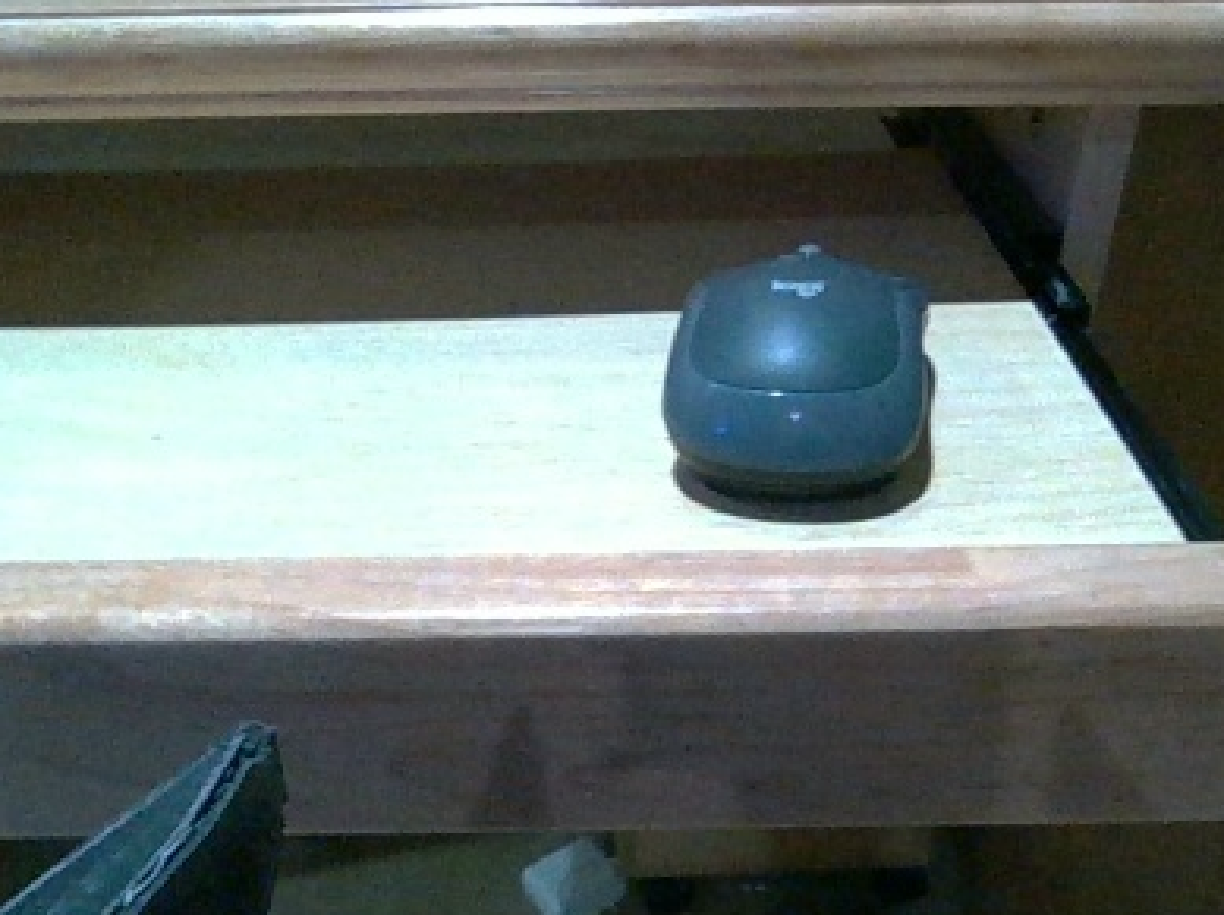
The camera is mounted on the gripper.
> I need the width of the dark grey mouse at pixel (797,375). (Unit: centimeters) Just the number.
5.7
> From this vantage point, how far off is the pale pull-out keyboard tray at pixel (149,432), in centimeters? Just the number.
30.1
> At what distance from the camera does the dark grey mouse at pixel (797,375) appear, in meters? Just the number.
0.253
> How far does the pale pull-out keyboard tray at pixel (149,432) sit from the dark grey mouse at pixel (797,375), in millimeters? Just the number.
159
